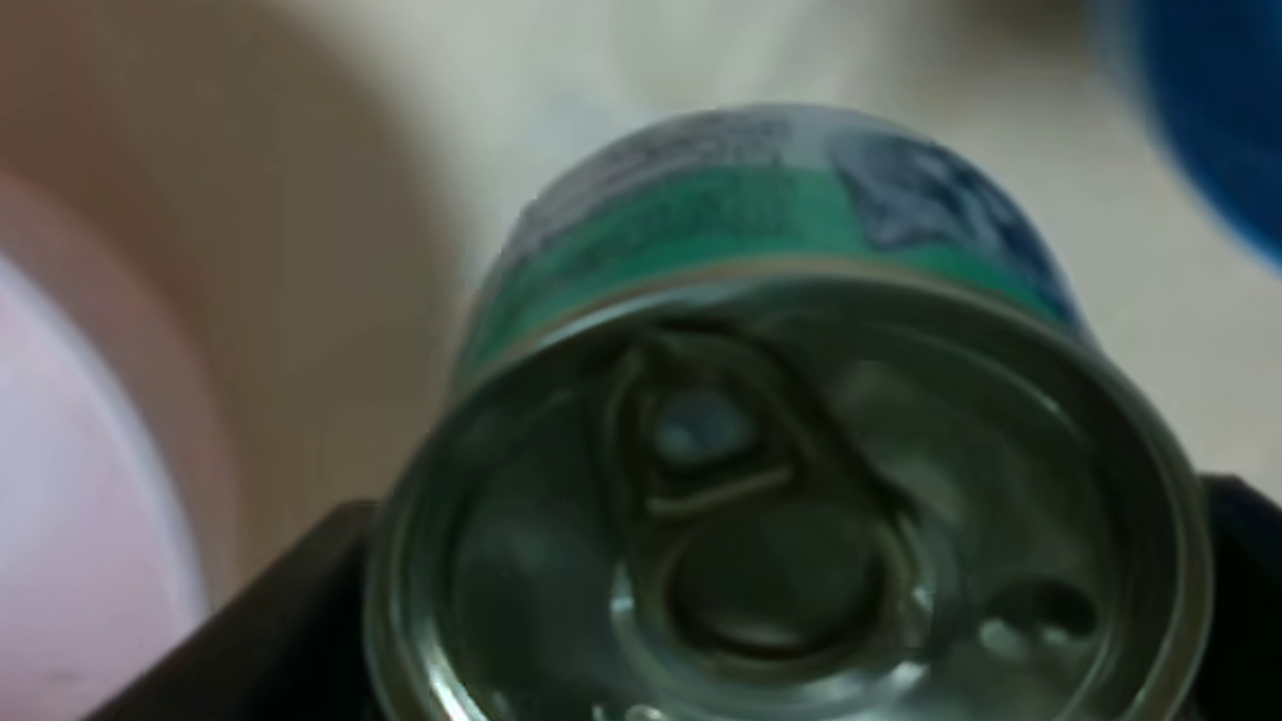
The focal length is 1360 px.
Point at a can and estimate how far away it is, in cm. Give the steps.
Location: (788, 498)
Endpoints: (426, 447), (1175, 447)
Size in the image = 1175 - 426 = 749 px
Real size: about 5.0 cm
Distance = focal length * real size / size in the image = 1360 * 5.0 / 749 = 9.1 cm
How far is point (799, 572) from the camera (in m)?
0.095
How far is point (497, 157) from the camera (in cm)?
24.4
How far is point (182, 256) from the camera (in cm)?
25.0
